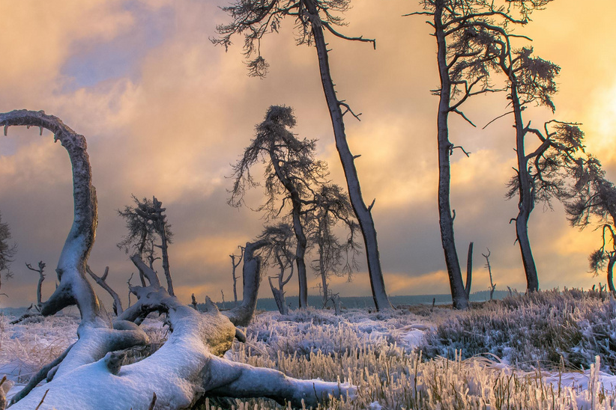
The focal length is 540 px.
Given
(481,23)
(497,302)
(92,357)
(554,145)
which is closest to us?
(92,357)

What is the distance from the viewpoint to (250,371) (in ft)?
14.4

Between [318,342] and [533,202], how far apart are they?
597 inches

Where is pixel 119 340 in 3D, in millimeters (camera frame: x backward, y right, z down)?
(-4329, -1528, 1087)

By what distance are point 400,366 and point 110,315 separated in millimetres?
3399

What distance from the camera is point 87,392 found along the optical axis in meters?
3.15

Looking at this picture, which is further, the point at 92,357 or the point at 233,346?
the point at 233,346

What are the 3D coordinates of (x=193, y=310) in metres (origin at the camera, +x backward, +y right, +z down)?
(-4.89, -1.04, 0.95)

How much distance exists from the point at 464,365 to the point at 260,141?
17995 mm

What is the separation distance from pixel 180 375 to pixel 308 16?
15240 mm

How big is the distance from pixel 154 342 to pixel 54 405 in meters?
3.95

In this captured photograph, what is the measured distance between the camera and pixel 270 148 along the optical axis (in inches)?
891

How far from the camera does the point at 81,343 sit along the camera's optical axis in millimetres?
4164

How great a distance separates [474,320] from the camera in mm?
10137

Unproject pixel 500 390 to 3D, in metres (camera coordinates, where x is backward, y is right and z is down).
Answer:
(-3.75, 1.26, 1.23)

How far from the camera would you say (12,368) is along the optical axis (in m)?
6.80

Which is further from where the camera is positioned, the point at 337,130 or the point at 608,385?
the point at 337,130

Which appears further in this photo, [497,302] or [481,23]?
[481,23]

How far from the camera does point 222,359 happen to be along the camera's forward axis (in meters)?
4.43

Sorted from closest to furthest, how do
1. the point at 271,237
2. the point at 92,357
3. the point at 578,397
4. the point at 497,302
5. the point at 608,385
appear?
1. the point at 578,397
2. the point at 92,357
3. the point at 608,385
4. the point at 497,302
5. the point at 271,237

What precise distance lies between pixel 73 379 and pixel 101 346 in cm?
98

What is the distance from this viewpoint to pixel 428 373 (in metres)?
4.68

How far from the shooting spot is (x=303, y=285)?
24.9m
